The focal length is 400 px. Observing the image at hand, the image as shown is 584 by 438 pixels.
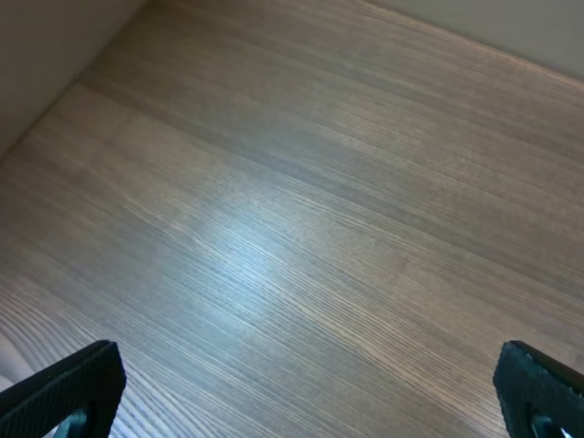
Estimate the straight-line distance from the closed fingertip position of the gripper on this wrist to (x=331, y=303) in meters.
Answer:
0.286

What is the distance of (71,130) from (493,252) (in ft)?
1.639

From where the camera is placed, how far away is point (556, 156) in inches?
15.56

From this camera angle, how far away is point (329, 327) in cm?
36.8

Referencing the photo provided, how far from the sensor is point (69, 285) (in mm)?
421

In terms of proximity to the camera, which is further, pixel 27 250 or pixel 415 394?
pixel 27 250

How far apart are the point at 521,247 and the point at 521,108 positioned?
161mm

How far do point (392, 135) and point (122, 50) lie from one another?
14.71 inches

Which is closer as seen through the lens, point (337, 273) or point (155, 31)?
point (337, 273)

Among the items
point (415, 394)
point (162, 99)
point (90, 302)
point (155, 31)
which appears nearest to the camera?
point (415, 394)

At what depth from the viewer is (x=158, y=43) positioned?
1.734ft

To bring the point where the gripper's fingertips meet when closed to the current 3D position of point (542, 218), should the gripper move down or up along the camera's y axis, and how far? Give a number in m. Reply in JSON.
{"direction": "up", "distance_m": 0.035}

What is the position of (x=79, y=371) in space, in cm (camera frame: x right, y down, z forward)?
(-4.2, 3.1, 8.1)

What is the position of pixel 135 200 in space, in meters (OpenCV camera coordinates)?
(-0.172, -0.021, 0.447)

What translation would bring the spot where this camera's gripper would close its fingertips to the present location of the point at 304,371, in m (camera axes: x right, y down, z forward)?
(0.008, 0.104, 0.262)

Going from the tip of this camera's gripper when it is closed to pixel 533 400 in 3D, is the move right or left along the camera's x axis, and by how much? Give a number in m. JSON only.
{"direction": "right", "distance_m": 0.045}

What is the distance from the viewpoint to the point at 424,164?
1.356ft

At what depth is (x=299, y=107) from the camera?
46.1 centimetres

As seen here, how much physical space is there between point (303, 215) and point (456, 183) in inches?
6.41

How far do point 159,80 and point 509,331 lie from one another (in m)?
0.481

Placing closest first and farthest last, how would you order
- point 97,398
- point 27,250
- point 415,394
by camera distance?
point 97,398 → point 415,394 → point 27,250

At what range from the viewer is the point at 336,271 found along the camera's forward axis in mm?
386

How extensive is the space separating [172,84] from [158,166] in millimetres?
115

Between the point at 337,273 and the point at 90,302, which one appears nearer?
the point at 337,273

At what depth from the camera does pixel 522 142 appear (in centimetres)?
40.6

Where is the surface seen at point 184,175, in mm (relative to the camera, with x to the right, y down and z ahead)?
(-119, -48, 449)

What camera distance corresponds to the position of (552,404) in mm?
72
